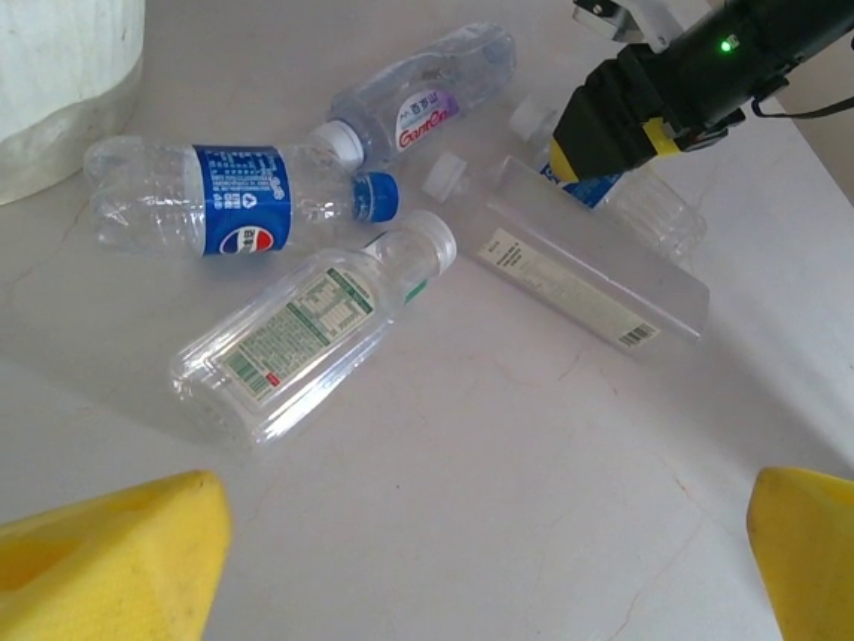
Measured against the claw, the Pepsi bottle at <224, 199> lies left.
The end effector reaches the pink-label bottle at <425, 97> with its fingertips after moving 4cm left, 2cm up and 32cm forward.
Relative to the camera, the Pepsi bottle at <224, 199> sits at a depth of 28cm.
